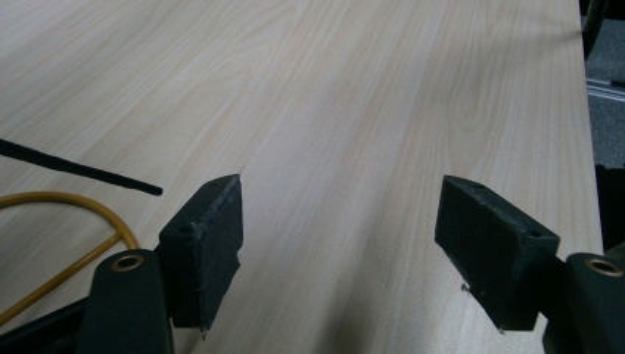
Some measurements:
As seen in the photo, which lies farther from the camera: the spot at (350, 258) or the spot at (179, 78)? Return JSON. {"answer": "spot at (179, 78)"}
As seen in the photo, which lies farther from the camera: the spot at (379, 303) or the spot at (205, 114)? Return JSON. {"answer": "spot at (205, 114)"}
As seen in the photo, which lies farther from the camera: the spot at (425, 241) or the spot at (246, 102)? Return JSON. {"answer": "spot at (246, 102)"}
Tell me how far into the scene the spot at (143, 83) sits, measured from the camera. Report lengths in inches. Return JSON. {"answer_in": 9.4}
